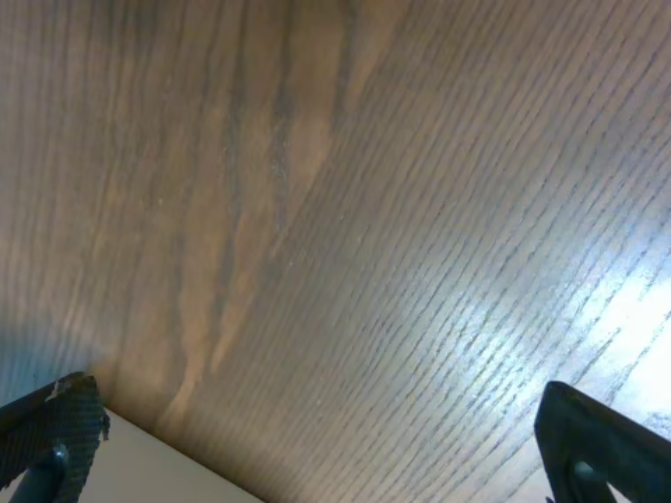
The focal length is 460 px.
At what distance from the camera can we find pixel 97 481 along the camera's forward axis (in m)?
0.229

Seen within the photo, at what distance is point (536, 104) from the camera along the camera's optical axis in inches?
6.65

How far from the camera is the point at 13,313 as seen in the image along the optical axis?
0.254m

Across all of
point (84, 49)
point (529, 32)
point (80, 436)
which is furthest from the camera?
point (84, 49)

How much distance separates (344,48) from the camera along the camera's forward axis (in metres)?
0.174

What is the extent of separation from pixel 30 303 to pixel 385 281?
7.96 inches

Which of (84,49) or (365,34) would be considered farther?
(84,49)

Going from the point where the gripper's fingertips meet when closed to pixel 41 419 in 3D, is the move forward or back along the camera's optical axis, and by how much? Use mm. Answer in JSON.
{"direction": "back", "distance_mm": 19}

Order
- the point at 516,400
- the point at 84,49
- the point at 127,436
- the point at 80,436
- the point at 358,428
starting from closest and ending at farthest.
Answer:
1. the point at 80,436
2. the point at 84,49
3. the point at 516,400
4. the point at 358,428
5. the point at 127,436

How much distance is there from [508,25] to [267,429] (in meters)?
0.221

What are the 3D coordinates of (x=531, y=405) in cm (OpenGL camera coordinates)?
(9.0, -7.1, -21.3)

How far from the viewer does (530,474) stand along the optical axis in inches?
8.89

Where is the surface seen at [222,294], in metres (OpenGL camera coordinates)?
(-0.056, -0.021, -0.223)

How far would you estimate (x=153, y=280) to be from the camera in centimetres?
22.7

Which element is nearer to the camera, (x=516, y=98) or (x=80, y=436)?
(x=80, y=436)

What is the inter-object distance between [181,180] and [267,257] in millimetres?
53

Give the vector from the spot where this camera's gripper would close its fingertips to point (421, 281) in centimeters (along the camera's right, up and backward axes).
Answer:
(4.2, 2.1, -10.6)

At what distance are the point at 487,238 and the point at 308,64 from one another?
0.330 feet

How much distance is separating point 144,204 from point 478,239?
153mm

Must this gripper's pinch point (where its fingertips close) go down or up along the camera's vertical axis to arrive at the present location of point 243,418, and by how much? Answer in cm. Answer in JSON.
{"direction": "down", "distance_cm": 5.8}

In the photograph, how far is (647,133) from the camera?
0.166 metres

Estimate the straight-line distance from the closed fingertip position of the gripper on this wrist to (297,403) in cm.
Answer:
15.0

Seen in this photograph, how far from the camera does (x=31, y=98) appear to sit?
0.205m

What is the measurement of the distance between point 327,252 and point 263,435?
0.117 meters

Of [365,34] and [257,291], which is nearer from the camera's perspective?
[365,34]

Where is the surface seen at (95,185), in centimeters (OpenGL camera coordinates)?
(-11.7, 3.2, -21.5)

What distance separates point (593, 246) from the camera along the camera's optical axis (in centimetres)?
18.3
